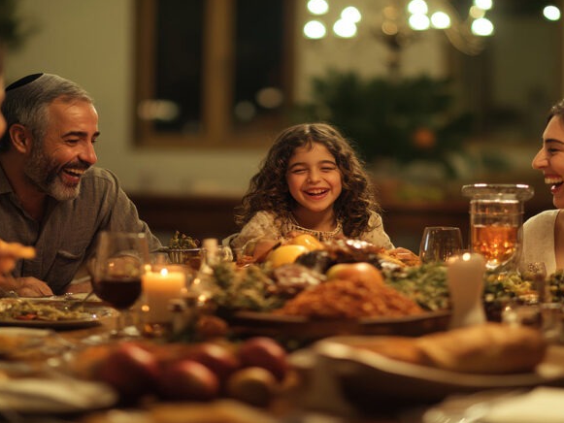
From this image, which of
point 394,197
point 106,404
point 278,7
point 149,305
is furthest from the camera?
point 278,7

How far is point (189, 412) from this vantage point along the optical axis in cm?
112

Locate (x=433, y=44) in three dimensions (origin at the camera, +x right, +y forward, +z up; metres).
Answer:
(1.26, 7.51, 1.39)

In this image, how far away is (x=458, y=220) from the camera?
6.45 meters

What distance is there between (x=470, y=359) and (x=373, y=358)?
7.2 inches

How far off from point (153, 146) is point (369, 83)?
7.97ft

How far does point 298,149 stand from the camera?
334 centimetres

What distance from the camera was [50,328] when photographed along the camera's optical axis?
6.41ft

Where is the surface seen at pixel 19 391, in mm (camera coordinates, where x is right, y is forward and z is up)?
(-354, 1219, -243)

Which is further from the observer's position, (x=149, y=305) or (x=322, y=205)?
(x=322, y=205)

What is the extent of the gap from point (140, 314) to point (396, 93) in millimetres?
4622

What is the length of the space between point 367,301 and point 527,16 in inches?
259

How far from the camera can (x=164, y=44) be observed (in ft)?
26.4

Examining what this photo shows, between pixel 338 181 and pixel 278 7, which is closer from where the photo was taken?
pixel 338 181

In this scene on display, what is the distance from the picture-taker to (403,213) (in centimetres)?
651

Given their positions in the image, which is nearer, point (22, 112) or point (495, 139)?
point (22, 112)

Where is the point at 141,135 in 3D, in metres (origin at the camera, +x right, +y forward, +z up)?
(-1.25, 8.04, 0.68)

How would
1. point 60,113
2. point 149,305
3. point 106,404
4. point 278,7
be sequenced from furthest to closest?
point 278,7, point 60,113, point 149,305, point 106,404

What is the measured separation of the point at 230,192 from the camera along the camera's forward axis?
7503mm

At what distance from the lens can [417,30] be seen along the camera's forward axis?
6.01 m

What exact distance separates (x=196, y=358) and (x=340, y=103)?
5167 mm

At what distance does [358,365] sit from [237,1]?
7089 mm

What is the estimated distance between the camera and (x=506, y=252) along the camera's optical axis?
2.25 meters
